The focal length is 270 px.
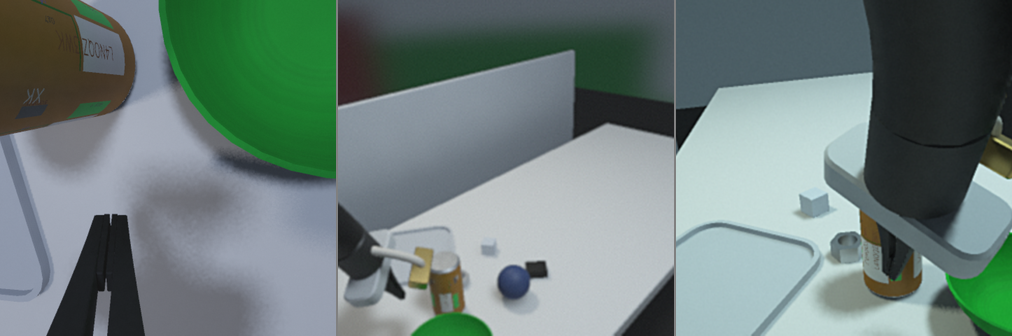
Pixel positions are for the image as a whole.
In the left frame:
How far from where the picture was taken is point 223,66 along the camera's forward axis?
0.14 m

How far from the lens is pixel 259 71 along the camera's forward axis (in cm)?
15.0

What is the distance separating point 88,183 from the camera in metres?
0.21

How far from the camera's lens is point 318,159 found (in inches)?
4.93

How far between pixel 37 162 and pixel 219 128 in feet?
0.52

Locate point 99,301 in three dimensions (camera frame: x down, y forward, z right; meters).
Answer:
(0.120, 0.237, -0.063)

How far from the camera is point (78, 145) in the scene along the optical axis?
199mm

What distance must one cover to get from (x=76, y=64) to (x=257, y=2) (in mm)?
101

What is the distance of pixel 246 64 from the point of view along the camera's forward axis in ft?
0.49

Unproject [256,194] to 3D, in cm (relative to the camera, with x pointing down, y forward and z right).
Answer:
(1.6, 17.7, 5.4)

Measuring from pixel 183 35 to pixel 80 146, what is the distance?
112 mm

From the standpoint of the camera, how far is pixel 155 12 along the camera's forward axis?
0.16m

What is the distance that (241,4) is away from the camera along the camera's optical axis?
0.14 meters

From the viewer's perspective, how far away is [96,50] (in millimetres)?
119

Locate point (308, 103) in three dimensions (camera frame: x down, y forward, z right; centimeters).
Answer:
(-3.3, 14.7, 7.0)
